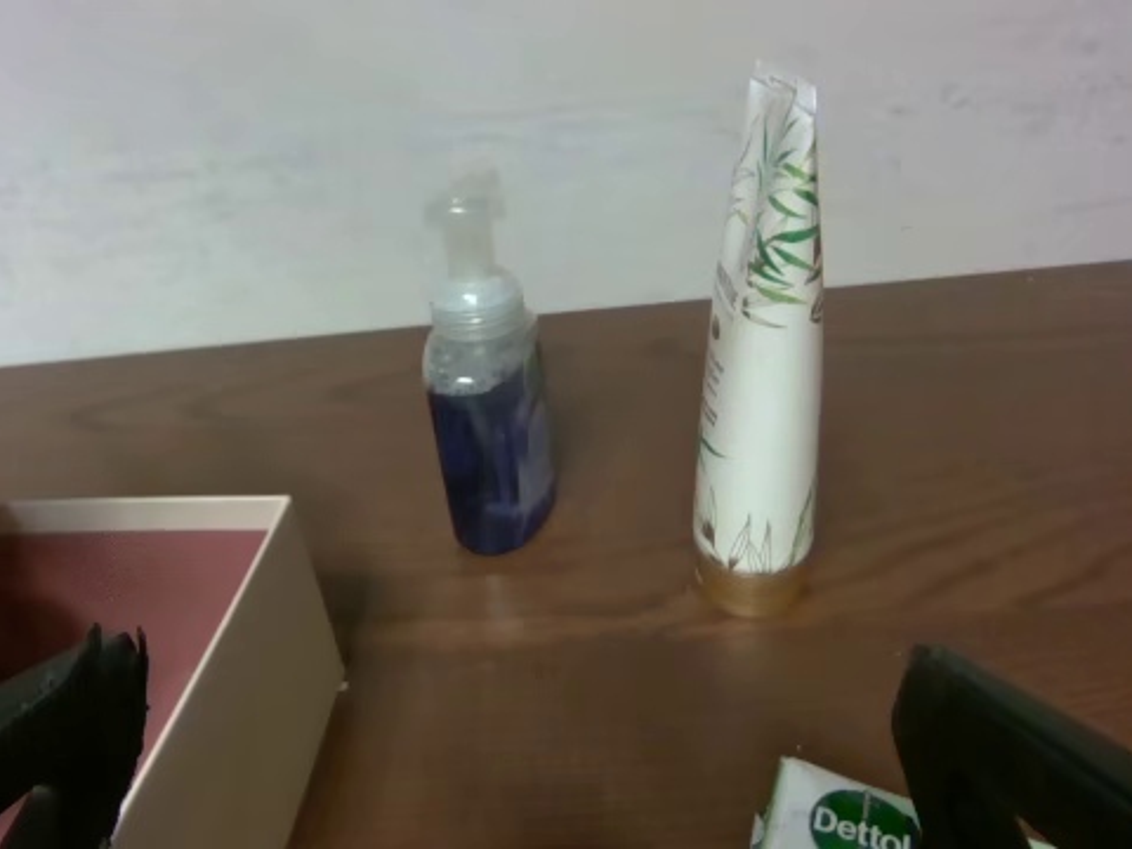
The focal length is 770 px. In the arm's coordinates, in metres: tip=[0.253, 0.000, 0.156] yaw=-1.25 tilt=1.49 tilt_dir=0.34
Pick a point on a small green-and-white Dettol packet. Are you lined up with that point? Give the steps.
Small green-and-white Dettol packet: at (831, 812)
Where the gripper would land, going straight down: below the image
Gap right in the image ≈ 0.070 m
Gap up in the image ≈ 0.070 m
Image right, in the arm's axes = (cos(yaw), sin(yaw)) = (cos(-1.25), sin(-1.25)) = (0.315, -0.949)
Image up, in the arm's axes = (-sin(yaw), cos(yaw)) = (0.949, 0.315)
Move = gap right × image right + gap up × image up = 0.070 × (0.315, -0.949) + 0.070 × (0.949, 0.315) = (0.088, -0.044) m
Target = tip + move = (0.253, 0.000) + (0.088, -0.044) = (0.341, -0.044) m
Distance to move = √(0.088² + (-0.044)²) = 0.098 m
Lined up (within 0.02 m)? 0.098 ≥ 0.02, so no
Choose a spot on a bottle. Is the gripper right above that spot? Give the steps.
Bottle: at (484, 373)
Where the gripper would land, going straight down: below the image
Gap right in the image ≈ -0.026 m
Gap up in the image ≈ 0.229 m
Image right, in the arm's axes = (cos(yaw), sin(yaw)) = (cos(-1.25), sin(-1.25)) = (0.315, -0.949)
Image up, in the arm's axes = (-sin(yaw), cos(yaw)) = (0.949, 0.315)
Move = gap right × image right + gap up × image up = -0.026 × (0.315, -0.949) + 0.229 × (0.949, 0.315) = (0.209, 0.097) m
Target = tip + move = (0.253, 0.000) + (0.209, 0.097) = (0.462, 0.097) m
Distance to move = √(0.209² + 0.097²) = 0.230 m
Lined up (within 0.02 m)? 0.230 ≥ 0.02, so no
